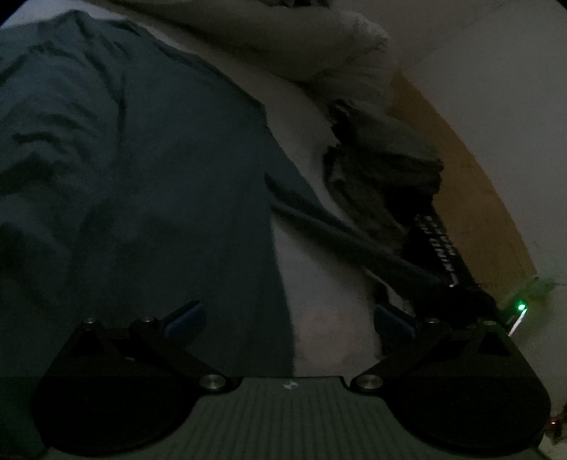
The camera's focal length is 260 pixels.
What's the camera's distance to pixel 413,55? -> 1.160 m
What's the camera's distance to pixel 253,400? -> 0.054 m
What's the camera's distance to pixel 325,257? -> 0.402 m
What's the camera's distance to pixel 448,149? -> 0.978 m
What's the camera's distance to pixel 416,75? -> 1.184 m
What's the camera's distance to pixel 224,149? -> 0.338 m
